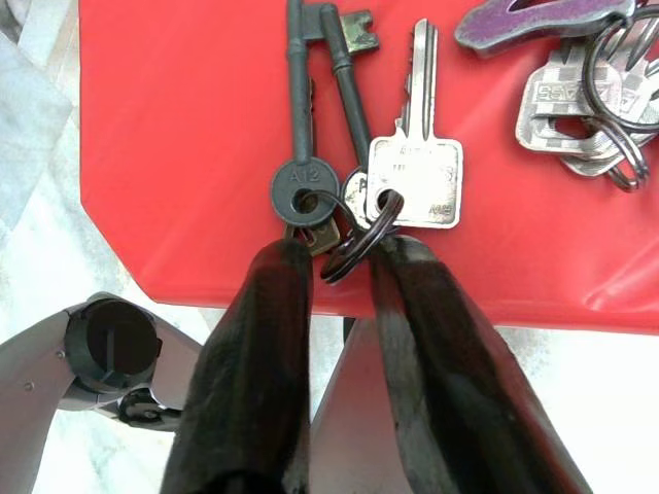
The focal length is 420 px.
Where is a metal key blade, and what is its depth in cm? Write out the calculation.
Pixel: (419, 112)
Opposite edges: (417, 137), (429, 23)
Apparent size = √((429 - 417)² + (137 - 23)²) = 115 px
Real size ≈ 2.8 cm
Distance = focal length · real size / apparent size = 420 · 2.8 / 115 = 10.2 cm
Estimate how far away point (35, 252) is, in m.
0.845
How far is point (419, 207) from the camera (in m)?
0.100
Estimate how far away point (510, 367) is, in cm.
6.2
